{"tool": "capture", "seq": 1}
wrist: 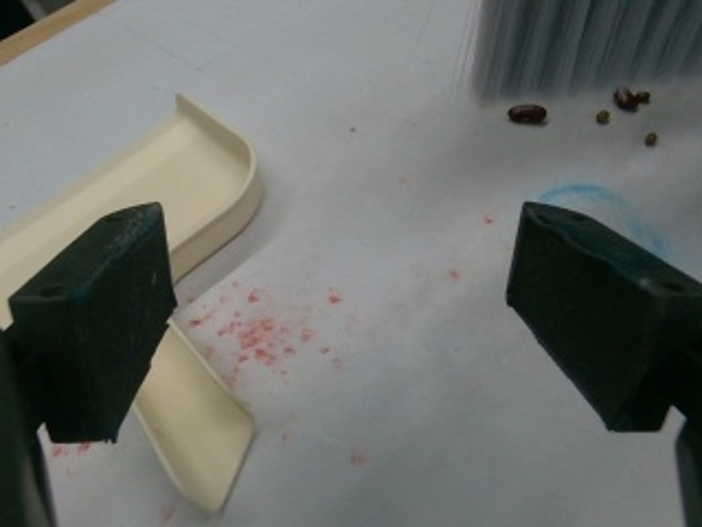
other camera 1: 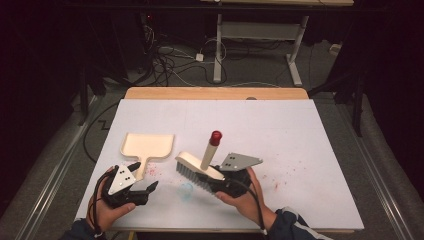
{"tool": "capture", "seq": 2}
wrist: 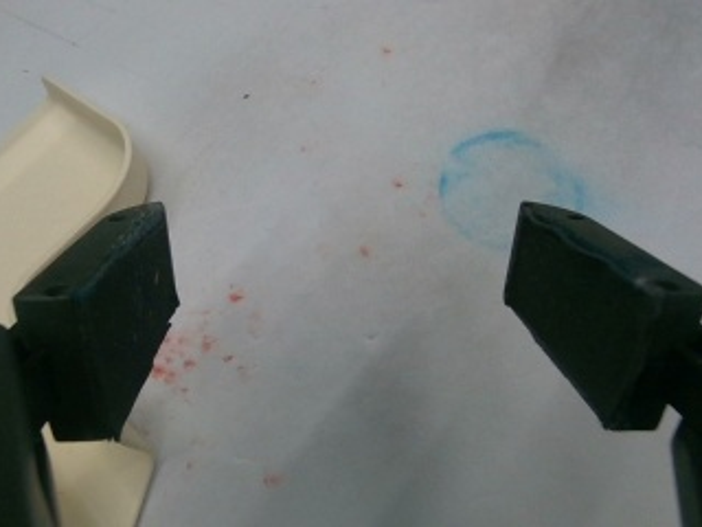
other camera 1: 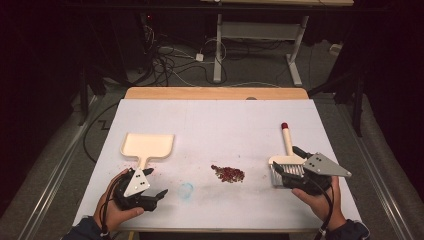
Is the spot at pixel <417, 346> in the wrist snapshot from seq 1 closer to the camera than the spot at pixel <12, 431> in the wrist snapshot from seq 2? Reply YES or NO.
NO
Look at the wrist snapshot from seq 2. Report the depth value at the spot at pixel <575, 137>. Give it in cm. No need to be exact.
17
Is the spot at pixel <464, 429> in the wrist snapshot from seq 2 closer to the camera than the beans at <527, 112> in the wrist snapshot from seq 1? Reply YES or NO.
YES
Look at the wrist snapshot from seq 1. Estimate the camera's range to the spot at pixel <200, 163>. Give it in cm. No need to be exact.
24
